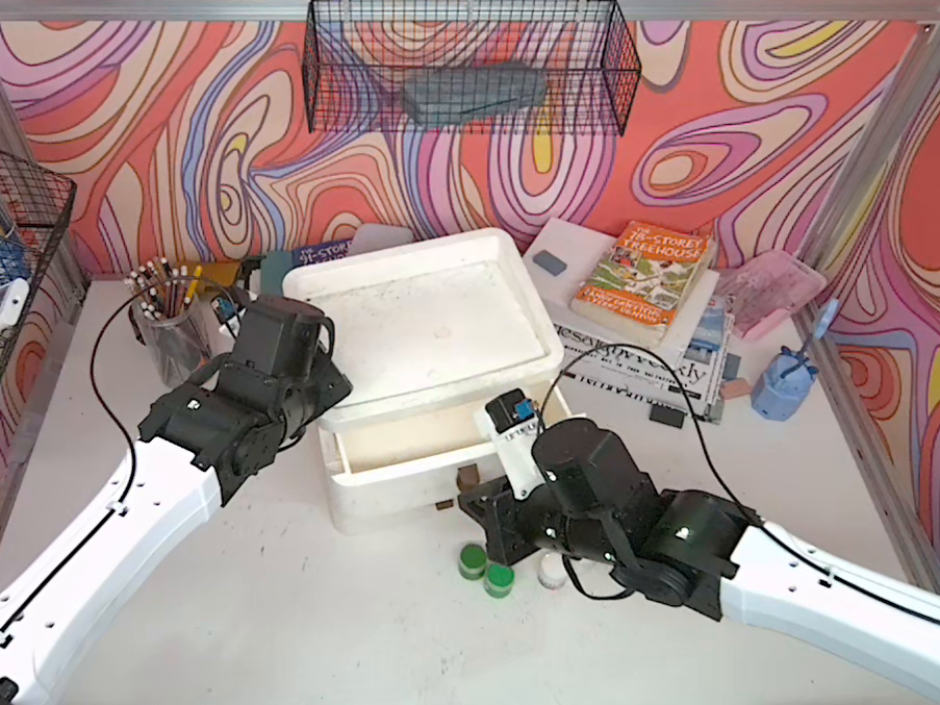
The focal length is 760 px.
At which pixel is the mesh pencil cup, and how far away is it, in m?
(162, 292), 0.997 m
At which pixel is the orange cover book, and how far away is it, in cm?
(642, 280), 105.0 cm
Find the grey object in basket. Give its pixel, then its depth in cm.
(485, 86), 101.9 cm
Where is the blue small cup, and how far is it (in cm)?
(782, 379), 100.2 cm
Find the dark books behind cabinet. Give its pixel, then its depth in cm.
(332, 248), 119.4 cm
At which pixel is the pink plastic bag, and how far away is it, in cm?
(758, 292), 119.3 cm
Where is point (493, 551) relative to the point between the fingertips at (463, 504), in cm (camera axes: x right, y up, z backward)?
1.9, -2.1, 9.9
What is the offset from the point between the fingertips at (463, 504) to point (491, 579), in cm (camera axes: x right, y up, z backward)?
4.0, -10.8, -10.5
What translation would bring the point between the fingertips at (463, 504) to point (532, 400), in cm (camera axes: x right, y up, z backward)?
5.3, 11.3, 10.2
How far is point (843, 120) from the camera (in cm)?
105.9
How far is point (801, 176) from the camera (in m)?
1.134
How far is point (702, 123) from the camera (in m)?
1.059
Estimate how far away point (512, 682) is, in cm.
84.2
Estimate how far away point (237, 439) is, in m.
0.539
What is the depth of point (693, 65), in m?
1.001
